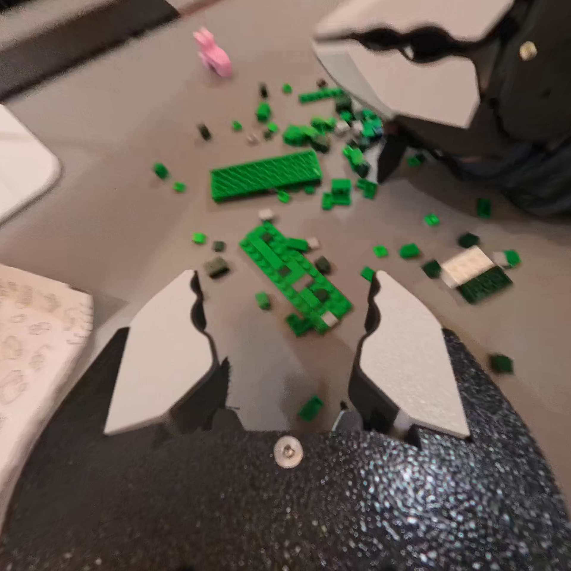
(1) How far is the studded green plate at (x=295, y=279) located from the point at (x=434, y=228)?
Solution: 12.2 centimetres
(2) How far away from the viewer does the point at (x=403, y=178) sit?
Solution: 21.2 centimetres
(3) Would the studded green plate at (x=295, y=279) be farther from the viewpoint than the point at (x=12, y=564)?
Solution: Yes
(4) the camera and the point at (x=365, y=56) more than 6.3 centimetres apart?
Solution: Yes
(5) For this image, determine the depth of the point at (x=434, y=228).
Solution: 19.5 centimetres
